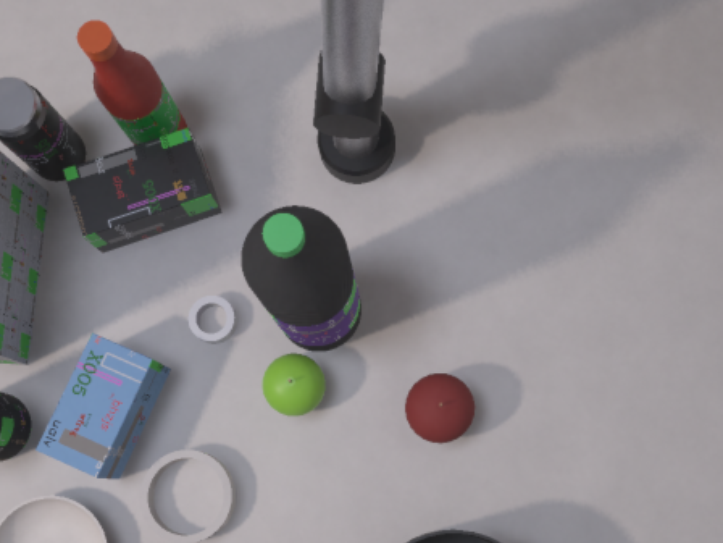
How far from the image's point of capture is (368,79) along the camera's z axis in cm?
87.4

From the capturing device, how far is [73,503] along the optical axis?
993 millimetres

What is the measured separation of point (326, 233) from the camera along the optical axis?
808 mm

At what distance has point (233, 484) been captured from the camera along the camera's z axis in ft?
3.320

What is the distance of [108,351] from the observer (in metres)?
0.978

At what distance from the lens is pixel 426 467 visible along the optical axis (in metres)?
1.014

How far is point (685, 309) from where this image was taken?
3.406 ft

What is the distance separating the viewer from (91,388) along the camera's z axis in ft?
3.187

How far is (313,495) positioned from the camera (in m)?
1.014
